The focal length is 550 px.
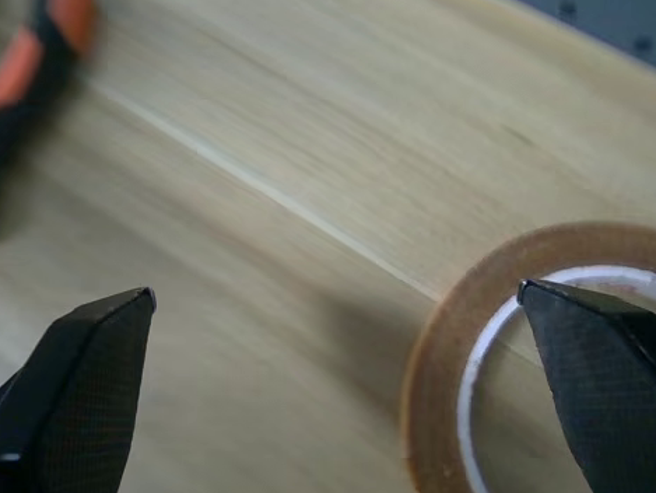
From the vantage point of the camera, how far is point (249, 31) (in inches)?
7.02

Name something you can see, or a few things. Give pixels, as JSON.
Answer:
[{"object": "ring", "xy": [441, 383]}]

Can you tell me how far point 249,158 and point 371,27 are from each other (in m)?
0.06

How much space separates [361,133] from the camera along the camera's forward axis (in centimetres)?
16.9

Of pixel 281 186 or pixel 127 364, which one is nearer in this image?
pixel 127 364

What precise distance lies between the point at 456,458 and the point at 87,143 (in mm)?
137

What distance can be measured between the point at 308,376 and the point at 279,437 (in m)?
0.02

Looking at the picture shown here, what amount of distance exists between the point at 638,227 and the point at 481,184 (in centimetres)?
4.3

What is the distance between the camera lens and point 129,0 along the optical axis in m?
0.18

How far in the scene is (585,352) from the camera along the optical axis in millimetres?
87

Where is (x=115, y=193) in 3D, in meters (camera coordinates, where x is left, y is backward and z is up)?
(0.063, -0.160, 0.016)

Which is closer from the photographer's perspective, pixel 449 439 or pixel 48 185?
pixel 449 439

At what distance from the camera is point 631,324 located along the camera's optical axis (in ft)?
0.26

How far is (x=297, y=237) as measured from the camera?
0.520 ft

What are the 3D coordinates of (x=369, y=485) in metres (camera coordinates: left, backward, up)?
(-0.010, -0.137, -0.059)

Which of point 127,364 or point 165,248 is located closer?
point 127,364

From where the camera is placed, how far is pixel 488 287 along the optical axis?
150 mm

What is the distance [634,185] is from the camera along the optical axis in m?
0.17
